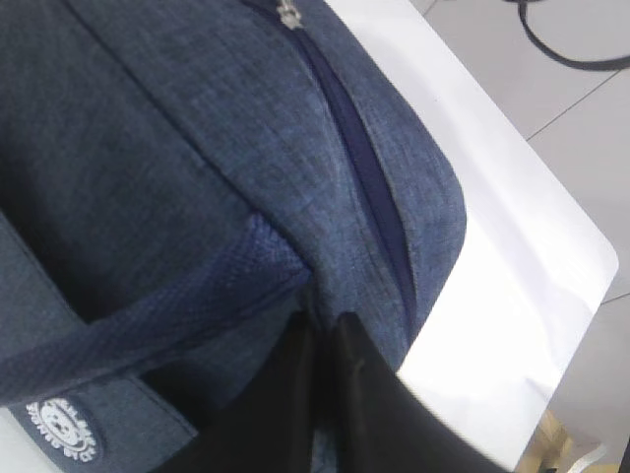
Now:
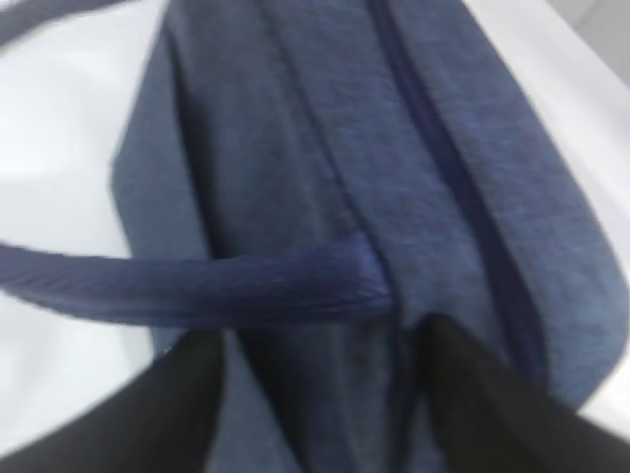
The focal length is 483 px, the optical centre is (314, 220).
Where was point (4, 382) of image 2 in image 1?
out of view
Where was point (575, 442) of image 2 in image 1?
on the gripper
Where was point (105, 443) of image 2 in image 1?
on the gripper
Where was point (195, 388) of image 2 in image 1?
on the gripper
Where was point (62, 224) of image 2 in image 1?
out of view
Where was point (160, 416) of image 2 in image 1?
on the gripper
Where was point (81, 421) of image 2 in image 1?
on the gripper
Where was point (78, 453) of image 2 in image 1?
on the gripper
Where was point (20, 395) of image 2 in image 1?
out of view
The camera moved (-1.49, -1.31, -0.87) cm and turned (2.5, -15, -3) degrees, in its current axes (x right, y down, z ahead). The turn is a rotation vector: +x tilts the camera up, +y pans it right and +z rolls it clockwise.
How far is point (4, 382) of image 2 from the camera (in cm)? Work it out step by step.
Match in image 1: out of view, so can't triangulate
Estimated depth ≈ 24.6 cm
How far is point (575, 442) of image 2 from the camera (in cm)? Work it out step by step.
Match in image 1: it moves with the camera, so can't triangulate
Estimated depth ≈ 6.7 cm
